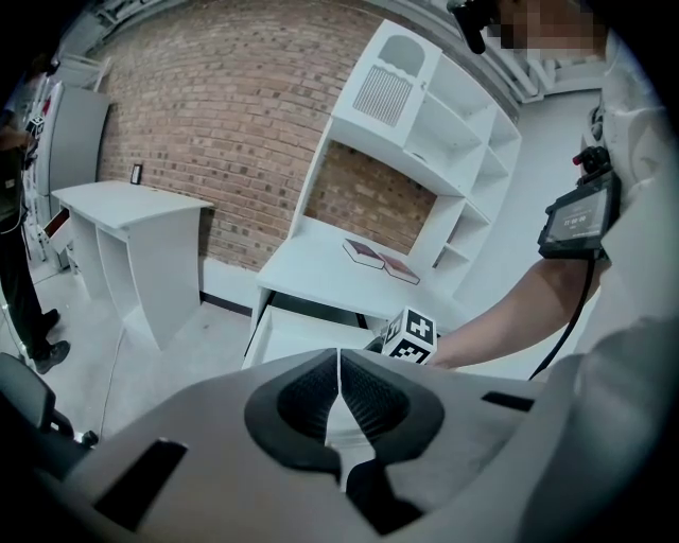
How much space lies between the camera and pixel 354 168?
810 mm

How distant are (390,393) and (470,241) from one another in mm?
1133

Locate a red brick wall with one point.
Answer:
(213, 107)

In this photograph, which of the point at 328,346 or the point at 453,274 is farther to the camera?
the point at 453,274

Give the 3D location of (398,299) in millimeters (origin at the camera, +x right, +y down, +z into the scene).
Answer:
(205, 100, 530)

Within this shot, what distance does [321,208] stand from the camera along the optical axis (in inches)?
35.12

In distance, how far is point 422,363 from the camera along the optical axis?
0.701 feet

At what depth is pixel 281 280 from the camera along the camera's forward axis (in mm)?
361

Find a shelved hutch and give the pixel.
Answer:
[424,118]

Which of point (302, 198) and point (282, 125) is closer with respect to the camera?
point (302, 198)

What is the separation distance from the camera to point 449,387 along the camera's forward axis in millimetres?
49

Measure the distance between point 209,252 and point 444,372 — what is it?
128.9 centimetres

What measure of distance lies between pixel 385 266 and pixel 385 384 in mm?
757

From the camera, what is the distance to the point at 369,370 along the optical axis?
0.075m

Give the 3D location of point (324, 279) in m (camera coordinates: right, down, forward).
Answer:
(-0.042, 0.025, 0.450)

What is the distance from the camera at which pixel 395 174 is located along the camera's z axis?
2.759ft

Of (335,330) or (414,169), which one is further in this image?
(414,169)

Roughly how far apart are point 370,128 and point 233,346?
52.43 inches

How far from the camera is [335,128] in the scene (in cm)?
55.7
